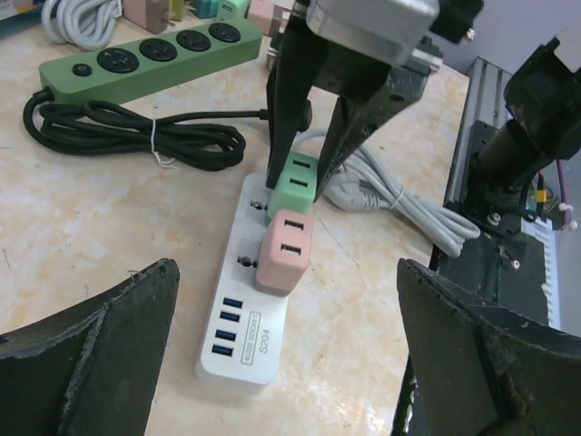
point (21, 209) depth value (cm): 28
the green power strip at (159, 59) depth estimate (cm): 38
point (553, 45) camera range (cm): 37
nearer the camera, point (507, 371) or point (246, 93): point (507, 371)
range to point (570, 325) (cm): 37
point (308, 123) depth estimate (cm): 43
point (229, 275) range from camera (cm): 26
